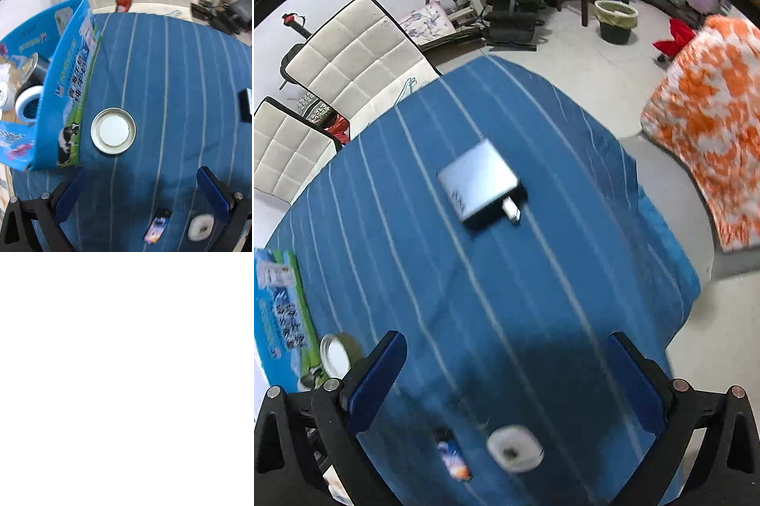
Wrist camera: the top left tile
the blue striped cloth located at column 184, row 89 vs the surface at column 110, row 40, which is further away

The surface at column 110, row 40 is the more distant one.

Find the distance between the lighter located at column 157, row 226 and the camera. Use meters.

Roughly 0.176 m.

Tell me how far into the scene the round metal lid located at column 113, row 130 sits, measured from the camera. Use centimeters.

It's roughly 20.2 cm from the lens.

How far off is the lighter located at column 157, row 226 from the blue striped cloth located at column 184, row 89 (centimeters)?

Estimated: 24.0 cm.

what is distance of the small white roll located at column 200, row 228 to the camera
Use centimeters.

I'd say 16.0 cm.

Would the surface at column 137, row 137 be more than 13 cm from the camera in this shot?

Yep.

